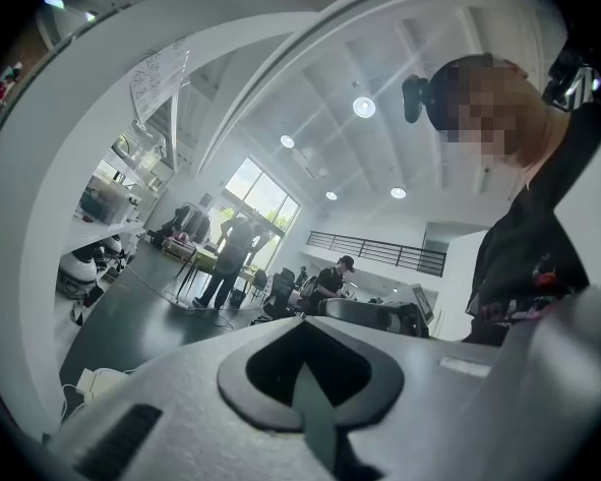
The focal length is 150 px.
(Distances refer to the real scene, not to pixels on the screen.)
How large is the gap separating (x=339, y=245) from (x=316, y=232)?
1561mm

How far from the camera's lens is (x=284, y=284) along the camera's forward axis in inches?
114.61

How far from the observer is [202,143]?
242.6 centimetres

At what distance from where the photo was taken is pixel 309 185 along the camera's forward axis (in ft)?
23.51

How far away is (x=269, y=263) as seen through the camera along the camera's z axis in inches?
258.88

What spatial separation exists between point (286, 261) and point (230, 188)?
3962mm

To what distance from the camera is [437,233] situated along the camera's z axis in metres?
4.48

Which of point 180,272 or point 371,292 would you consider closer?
point 180,272

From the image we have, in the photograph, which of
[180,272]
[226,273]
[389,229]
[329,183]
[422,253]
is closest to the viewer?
[226,273]

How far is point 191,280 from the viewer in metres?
2.58

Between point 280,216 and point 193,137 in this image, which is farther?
point 280,216

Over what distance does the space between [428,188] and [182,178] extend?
27.722ft

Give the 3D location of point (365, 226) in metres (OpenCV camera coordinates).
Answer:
(2.832, -0.631, 6.388)

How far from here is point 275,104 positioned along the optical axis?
389.4 centimetres

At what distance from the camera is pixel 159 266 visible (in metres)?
2.35

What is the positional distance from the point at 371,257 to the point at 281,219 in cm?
423.4

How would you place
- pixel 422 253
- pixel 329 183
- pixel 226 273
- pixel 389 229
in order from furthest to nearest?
pixel 329 183 > pixel 389 229 > pixel 422 253 > pixel 226 273

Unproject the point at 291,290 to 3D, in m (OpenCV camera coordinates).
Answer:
(-0.182, 0.999, 2.967)

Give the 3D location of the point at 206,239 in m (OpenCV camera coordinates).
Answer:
(-3.023, -0.049, 4.509)

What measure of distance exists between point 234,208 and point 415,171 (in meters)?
6.51

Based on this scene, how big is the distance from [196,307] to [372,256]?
5845 mm

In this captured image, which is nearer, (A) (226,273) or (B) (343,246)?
(A) (226,273)

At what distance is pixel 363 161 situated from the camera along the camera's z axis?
481.4cm
